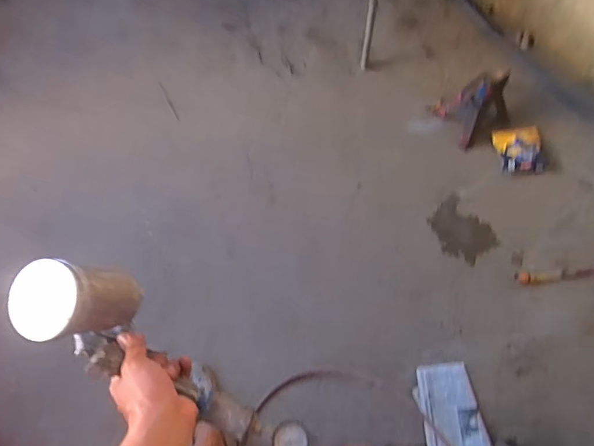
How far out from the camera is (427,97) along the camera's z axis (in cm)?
121.5

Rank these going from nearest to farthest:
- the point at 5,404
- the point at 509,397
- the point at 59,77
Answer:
the point at 509,397 → the point at 5,404 → the point at 59,77

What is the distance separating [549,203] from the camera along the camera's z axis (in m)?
1.125

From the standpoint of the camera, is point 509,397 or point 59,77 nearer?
point 509,397

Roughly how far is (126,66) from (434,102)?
1.005 metres

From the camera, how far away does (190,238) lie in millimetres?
1265

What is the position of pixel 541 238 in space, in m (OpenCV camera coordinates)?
(0.725, 0.045, 1.126)

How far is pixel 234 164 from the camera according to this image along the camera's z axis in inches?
49.71

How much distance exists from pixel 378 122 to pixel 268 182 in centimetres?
39.1

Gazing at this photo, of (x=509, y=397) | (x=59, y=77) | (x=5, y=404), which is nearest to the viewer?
(x=509, y=397)

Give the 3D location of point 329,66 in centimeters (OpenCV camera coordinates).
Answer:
(10.9, -51.7, 129.9)

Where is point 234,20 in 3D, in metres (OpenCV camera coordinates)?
(-0.209, -0.684, 1.355)

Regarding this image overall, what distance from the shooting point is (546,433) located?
3.437 feet

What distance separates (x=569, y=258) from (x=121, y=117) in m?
1.442

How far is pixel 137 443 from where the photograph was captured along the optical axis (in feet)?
1.237

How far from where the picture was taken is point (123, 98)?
4.304ft

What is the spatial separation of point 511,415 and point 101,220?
1355mm

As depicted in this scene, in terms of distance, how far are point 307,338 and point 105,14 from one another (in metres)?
1.265

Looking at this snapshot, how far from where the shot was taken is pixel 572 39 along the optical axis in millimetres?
1056

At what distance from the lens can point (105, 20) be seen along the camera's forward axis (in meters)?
1.386

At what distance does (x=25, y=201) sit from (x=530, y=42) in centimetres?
166.3

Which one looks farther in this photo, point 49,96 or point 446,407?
point 49,96

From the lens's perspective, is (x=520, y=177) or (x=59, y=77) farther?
(x=59, y=77)
